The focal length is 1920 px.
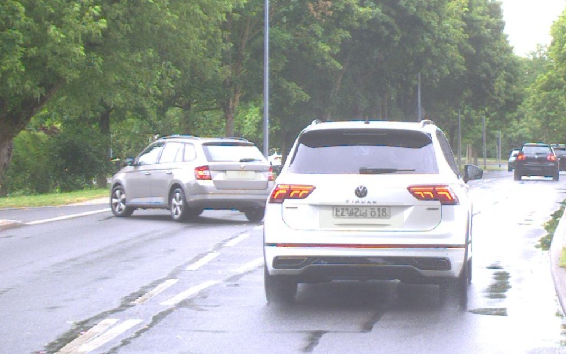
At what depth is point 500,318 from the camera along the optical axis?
15885 mm

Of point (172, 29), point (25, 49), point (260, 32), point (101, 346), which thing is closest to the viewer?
point (101, 346)

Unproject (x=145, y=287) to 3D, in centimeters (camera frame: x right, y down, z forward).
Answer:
(-132, 105, 1848)

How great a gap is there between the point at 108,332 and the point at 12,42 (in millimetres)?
30825

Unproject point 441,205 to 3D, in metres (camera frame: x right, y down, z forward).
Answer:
(1.32, 0.24, 16.02)

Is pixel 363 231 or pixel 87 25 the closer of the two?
pixel 363 231

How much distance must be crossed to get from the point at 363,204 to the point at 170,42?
40.4 metres

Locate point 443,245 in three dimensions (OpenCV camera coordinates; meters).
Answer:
(1.33, 0.56, 15.93)

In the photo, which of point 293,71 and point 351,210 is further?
point 293,71

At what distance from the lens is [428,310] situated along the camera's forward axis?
16.2 m

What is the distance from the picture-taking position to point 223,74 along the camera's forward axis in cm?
6520

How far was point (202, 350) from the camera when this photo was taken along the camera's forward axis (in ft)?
43.4

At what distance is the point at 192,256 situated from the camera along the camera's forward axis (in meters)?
23.1

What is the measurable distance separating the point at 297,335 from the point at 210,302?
0.97 meters

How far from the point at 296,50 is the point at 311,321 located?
2083 inches

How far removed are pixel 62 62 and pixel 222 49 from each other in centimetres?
978

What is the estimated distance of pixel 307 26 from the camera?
64.7 m

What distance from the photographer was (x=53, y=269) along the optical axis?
20.7 meters

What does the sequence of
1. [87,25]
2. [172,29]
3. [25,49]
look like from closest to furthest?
1. [25,49]
2. [87,25]
3. [172,29]

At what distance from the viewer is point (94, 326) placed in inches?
589

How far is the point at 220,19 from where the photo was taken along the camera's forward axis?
2368 inches

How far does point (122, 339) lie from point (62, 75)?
135 ft

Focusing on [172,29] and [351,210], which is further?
[172,29]
